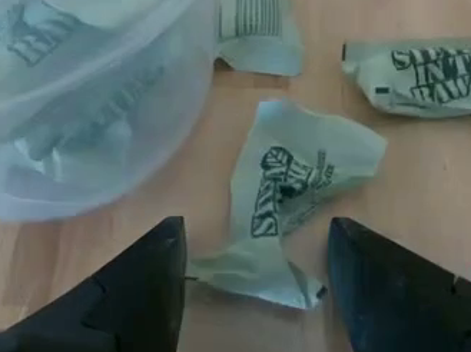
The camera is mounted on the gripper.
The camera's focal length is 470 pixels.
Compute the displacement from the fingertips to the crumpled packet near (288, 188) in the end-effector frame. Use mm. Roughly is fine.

7 mm to the right, 10 mm up, 6 mm forward

